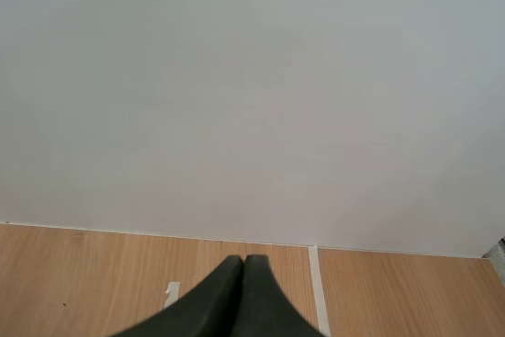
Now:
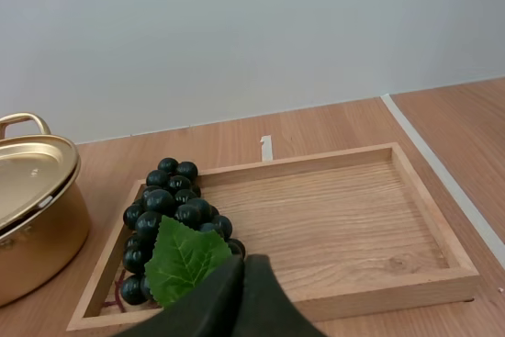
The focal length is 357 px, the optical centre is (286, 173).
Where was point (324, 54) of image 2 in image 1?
[262, 206]
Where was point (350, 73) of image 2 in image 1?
[284, 224]
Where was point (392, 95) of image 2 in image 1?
[320, 248]
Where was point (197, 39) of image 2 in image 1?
[118, 163]
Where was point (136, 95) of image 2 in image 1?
[22, 192]
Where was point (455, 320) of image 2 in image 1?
out of view
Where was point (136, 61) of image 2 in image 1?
[29, 165]
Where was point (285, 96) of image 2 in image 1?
[208, 227]
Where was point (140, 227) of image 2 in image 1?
out of view
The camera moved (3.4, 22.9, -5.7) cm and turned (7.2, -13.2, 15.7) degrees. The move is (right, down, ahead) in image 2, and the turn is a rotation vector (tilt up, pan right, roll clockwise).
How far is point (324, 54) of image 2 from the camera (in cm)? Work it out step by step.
In image 1: (262, 206)
Lens distortion: small
With the camera's turn undone = (262, 206) rotated by (-7.2, 13.2, -15.7) degrees = (361, 246)
Parallax in y = 246 − 54 = 192 px
Pixels from centre = 246 − 173 = 73 px
Depth = (focal length × move down − pixels from centre × move ahead) / parallax = (357 × 22.9 − 73 × (-5.7)) / 192 = (8175.3 − (-416.1)) / 192 = 8591.4 / 192 = 44.7 cm
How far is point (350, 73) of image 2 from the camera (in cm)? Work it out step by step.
In image 1: (284, 224)
Lens distortion: small
With the camera's turn undone = (284, 224) rotated by (-7.2, 13.2, -15.7) degrees = (389, 260)
Parallax in y = 260 − 73 = 187 px
Pixels from centre = 260 − 173 = 87 px
Depth = (focal length × move down − pixels from centre × move ahead) / parallax = (357 × 22.9 − 87 × (-5.7)) / 187 = (8175.3 − (-495.9)) / 187 = 8671.2 / 187 = 46.4 cm
